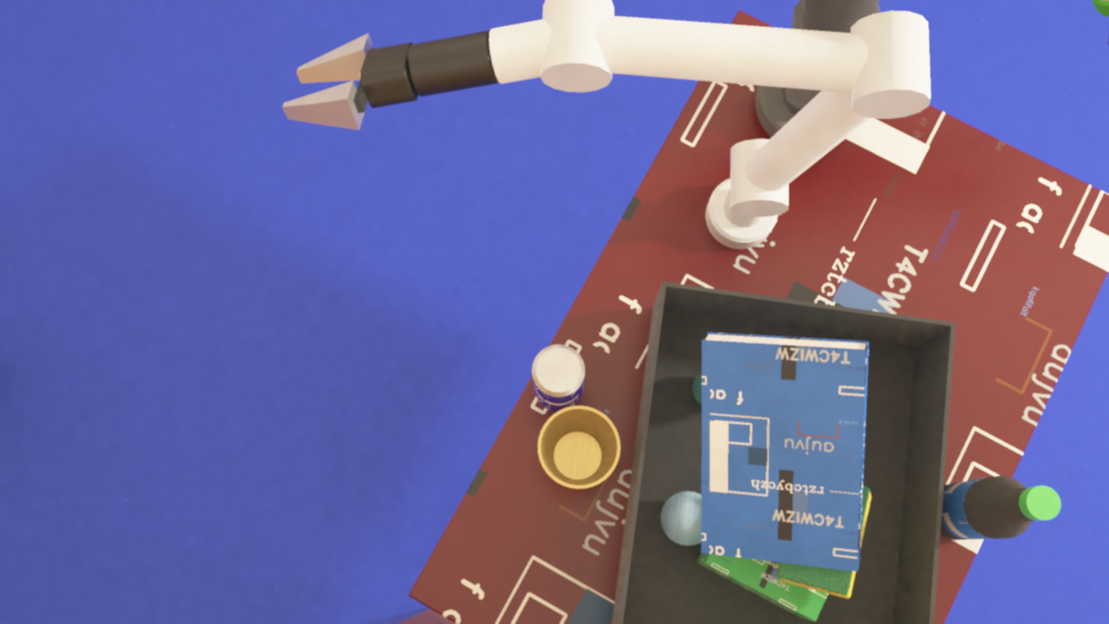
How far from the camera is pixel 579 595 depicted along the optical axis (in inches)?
47.07

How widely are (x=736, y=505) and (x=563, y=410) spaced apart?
7.65 inches

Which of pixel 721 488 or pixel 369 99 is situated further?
pixel 721 488

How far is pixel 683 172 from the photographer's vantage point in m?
1.294

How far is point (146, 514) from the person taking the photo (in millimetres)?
1847

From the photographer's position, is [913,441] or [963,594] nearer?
[913,441]

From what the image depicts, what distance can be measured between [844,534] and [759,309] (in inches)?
10.00

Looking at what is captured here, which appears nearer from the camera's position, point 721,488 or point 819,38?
point 819,38

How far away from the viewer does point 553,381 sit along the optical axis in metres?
1.109

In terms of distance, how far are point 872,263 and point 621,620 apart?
50.1cm

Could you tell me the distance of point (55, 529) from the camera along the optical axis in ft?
6.046

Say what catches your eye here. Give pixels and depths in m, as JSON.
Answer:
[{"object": "bottle", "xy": [994, 508], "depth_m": 1.048}, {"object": "can", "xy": [558, 377], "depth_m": 1.110}]

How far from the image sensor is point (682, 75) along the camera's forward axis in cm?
90.7

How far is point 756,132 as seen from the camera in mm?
1304

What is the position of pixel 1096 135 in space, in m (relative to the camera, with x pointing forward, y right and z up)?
(1.974, 0.959, 0.312)

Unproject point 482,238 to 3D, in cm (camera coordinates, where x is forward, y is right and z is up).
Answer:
(194.2, -12.6, 12.8)

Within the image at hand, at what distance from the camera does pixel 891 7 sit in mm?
2028

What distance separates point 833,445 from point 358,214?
3.715 ft
